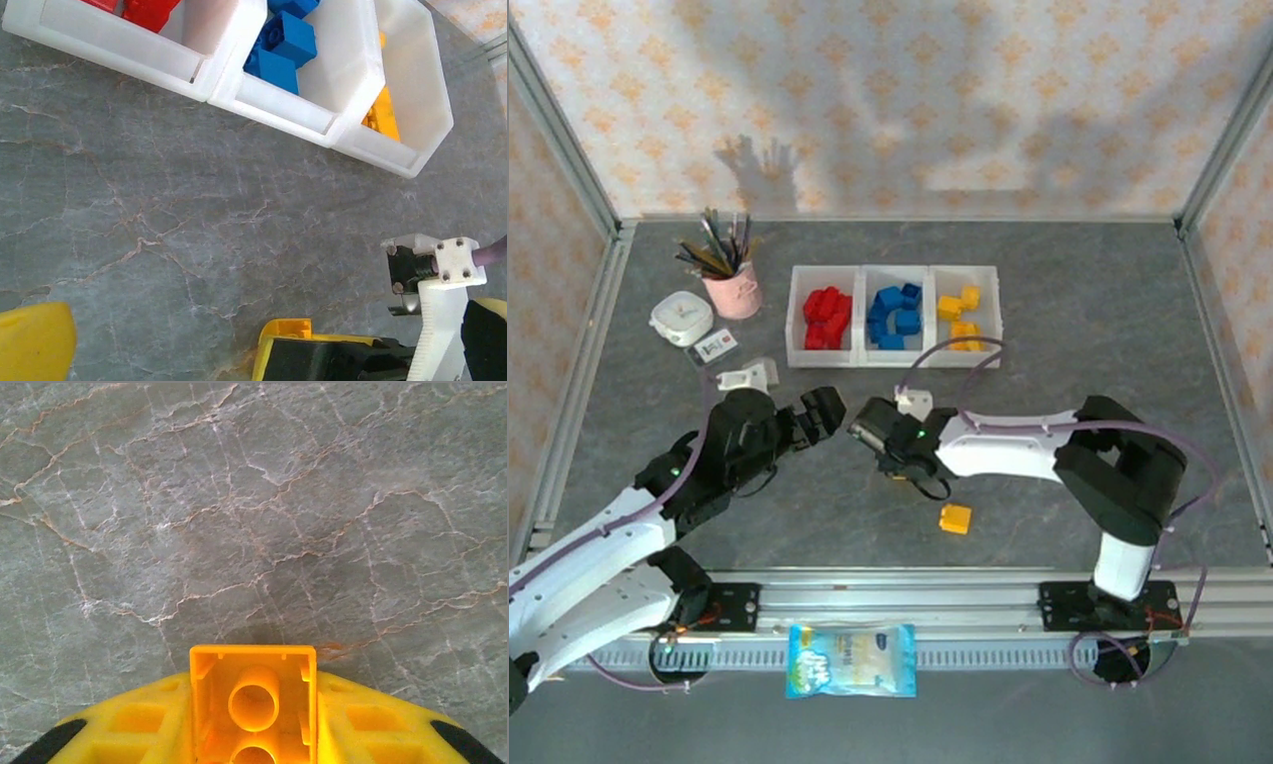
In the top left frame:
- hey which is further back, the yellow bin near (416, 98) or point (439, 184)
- My answer is point (439, 184).
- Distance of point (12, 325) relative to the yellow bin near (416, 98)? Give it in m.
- Looks like 0.408 m.
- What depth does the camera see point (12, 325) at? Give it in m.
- Point (12, 325) sits about 0.080 m away.
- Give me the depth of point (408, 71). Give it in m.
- Around 0.418 m.
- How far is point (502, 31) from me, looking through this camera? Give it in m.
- Looks like 0.759 m.
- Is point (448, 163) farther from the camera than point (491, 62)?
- nope
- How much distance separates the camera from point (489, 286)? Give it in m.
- It's 0.497 m away.
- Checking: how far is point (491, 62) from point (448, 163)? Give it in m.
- I'd say 0.426 m.
